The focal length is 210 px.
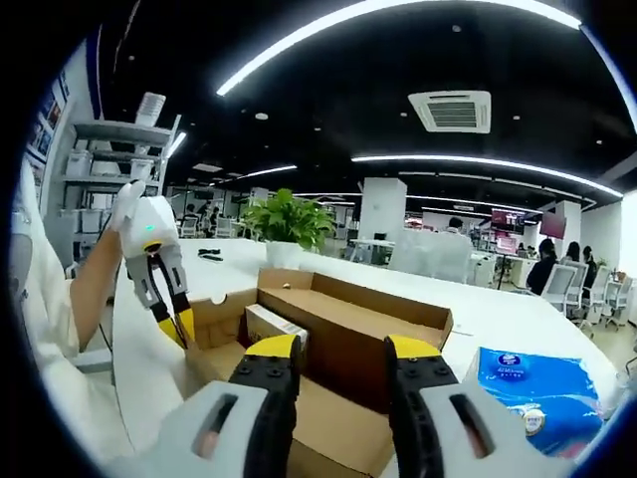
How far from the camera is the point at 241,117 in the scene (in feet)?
9.253

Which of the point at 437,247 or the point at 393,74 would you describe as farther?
the point at 393,74

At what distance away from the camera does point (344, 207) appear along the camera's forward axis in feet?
17.393

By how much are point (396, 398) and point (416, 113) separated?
3.110 meters

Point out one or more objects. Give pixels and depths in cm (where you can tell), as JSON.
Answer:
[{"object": "box", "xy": [348, 339], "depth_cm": 24.0}, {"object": "blue tissue pack", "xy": [527, 389]}, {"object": "potted plant", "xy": [289, 218], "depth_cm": 76.9}, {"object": "white table", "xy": [498, 319], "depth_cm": 45.6}, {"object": "packet", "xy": [271, 320], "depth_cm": 28.6}]

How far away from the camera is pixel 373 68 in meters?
1.655

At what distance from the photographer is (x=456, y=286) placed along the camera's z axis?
85.0 centimetres

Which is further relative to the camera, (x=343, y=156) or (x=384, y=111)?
(x=343, y=156)

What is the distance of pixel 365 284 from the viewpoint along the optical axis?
0.799 meters

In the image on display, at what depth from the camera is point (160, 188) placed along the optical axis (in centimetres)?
149.4

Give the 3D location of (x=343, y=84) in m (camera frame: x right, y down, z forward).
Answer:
(0.108, -1.939, 2.026)

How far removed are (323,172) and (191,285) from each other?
5000mm

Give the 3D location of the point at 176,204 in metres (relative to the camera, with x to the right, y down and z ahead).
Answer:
(-4.425, -1.067, 4.565)

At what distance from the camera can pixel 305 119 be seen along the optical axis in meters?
2.970

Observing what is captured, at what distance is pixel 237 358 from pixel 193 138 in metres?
4.829

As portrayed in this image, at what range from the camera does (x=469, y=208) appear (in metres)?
4.445

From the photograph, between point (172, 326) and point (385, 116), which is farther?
point (385, 116)

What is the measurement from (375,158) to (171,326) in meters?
4.507
